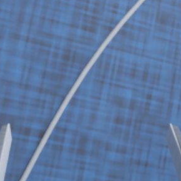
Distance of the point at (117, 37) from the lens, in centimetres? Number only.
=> 27.2
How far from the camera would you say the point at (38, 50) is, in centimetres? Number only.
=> 25.3
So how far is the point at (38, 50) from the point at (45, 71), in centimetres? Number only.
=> 1.8
